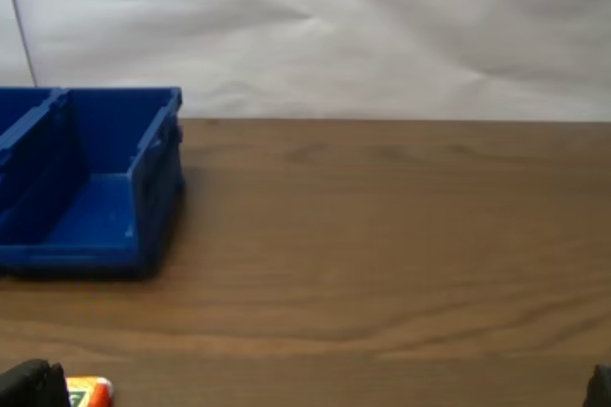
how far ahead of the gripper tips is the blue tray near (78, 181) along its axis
0.337 m

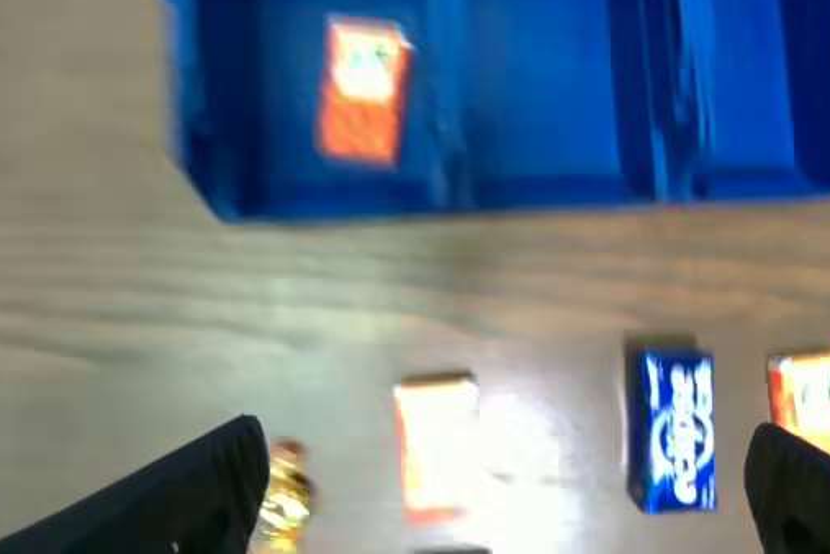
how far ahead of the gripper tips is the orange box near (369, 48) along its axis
0.185 m

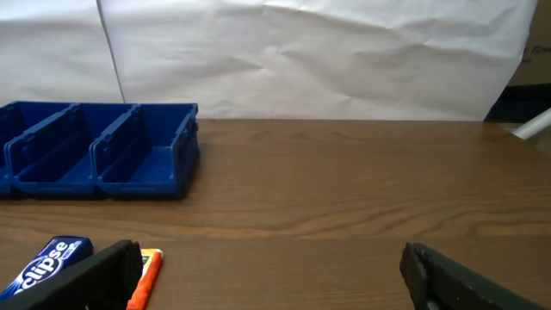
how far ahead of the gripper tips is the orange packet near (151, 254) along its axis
0.123 m

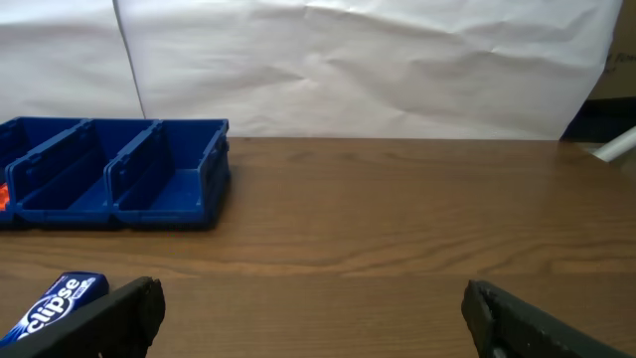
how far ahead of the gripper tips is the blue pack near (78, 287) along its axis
0.116 m

